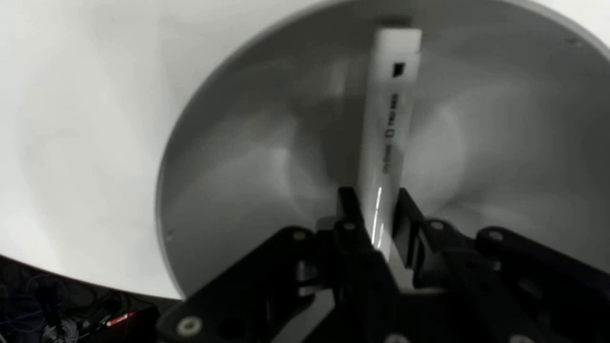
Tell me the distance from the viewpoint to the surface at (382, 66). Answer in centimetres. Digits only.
12.8

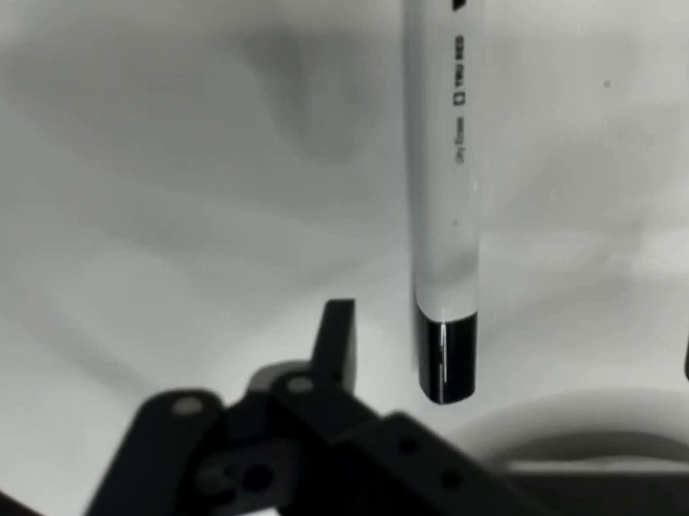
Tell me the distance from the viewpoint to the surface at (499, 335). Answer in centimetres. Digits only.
21.7

